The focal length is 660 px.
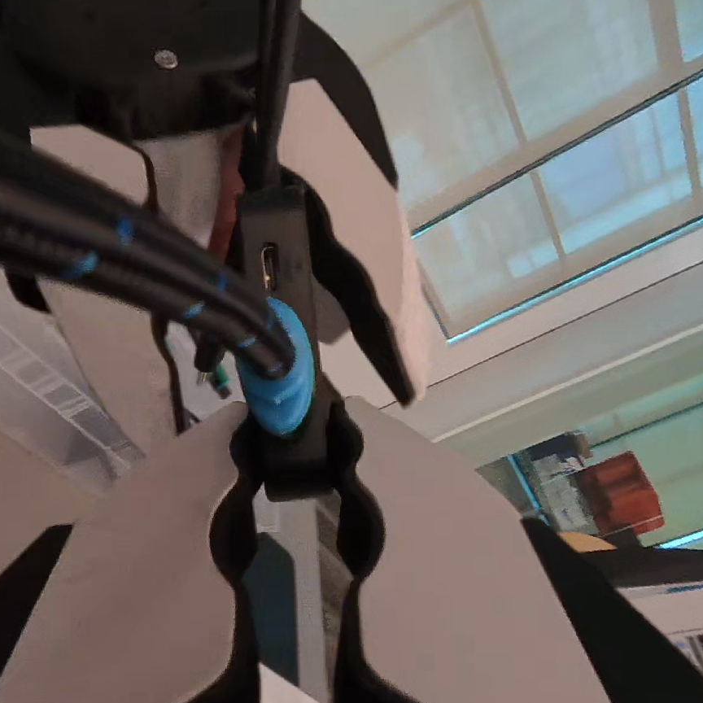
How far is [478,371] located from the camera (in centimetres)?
385.9

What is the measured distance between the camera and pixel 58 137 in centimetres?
16.4

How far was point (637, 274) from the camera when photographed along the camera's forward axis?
12.003ft

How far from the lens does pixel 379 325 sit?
16.1cm

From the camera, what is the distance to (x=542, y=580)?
0.08 metres

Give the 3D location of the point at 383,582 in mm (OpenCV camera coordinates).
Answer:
(4, 30, 82)

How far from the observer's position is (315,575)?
0.79m

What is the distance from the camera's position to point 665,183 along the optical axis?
346.5cm

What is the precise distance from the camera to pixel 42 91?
0.17 meters

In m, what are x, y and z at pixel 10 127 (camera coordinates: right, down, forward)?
(-0.083, -0.053, 0.163)

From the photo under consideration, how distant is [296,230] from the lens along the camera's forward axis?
0.415 feet
